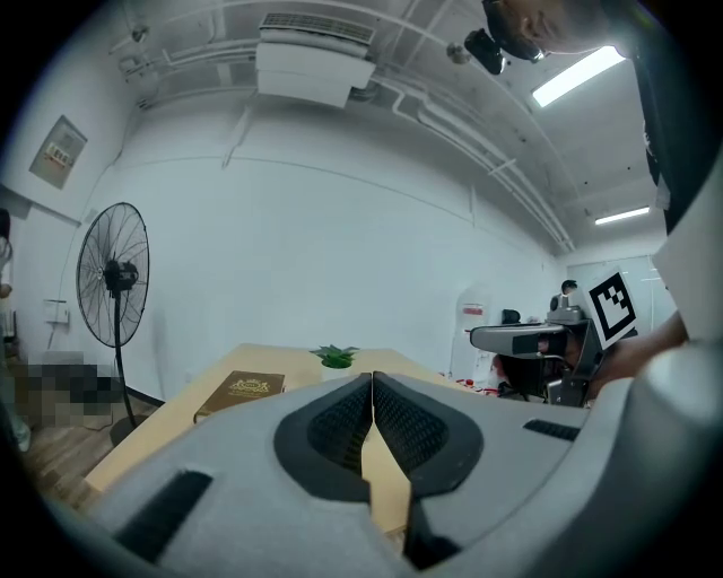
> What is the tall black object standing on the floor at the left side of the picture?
It is a standing electric fan.
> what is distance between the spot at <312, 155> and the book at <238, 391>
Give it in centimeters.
156.7 cm
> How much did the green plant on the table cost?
The photo doesn't show the plant's price, so I can't tell.
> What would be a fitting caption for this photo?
A fisheye view over a gripper's closed jaws toward a light wooden table in a white-walled room.
